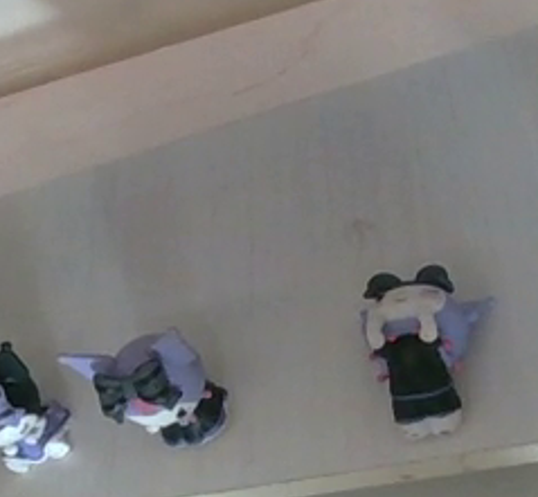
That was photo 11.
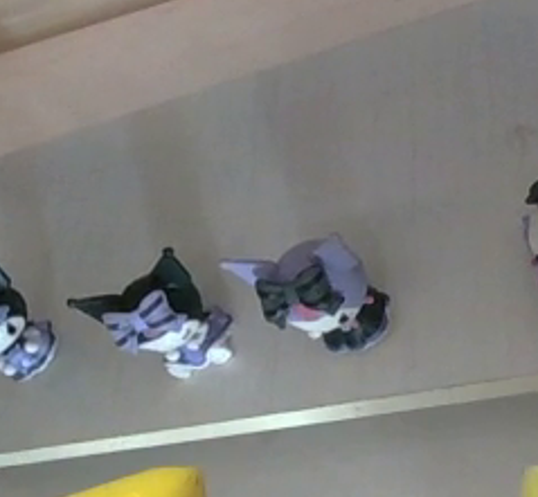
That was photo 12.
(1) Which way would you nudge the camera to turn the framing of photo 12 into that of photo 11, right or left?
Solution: right
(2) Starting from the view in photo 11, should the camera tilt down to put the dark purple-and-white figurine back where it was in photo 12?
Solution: yes
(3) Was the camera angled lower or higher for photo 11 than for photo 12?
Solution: higher
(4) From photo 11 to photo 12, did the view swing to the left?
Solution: yes
